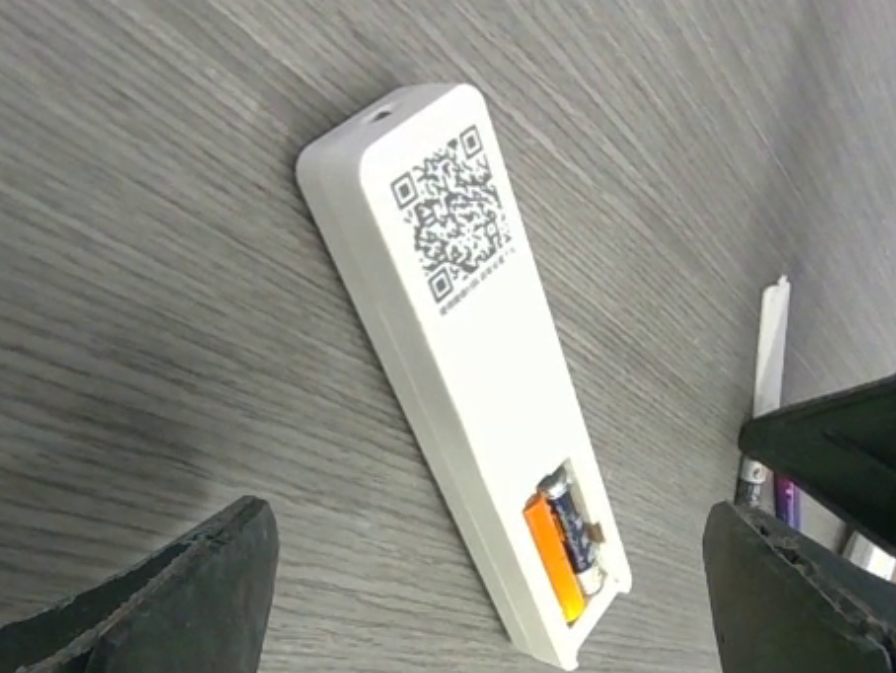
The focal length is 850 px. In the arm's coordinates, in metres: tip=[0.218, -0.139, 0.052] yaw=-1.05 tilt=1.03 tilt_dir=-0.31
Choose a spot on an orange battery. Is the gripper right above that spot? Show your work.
Orange battery: pixel (549, 555)
Spot straight below the gripper: (329, 471)
Gap right in the image ≈ 0.050 m
Gap up in the image ≈ -0.031 m
Image right, in the arm's axes = (cos(yaw), sin(yaw)) = (cos(-1.05), sin(-1.05)) = (0.498, -0.867)
Image up, in the arm's axes = (-sin(yaw), cos(yaw)) = (0.867, 0.498)
Move = gap right × image right + gap up × image up = 0.050 × (0.498, -0.867) + (-0.031) × (0.867, 0.498) = (-0.002, -0.059) m
New position = tip + move = (0.218, -0.139) + (-0.002, -0.059) = (0.216, -0.198) m
Length of the move = √((-0.002)² + (-0.059)²) = 0.059 m
Lined up (within 0.02 m)? 0.059 ≥ 0.02, so no
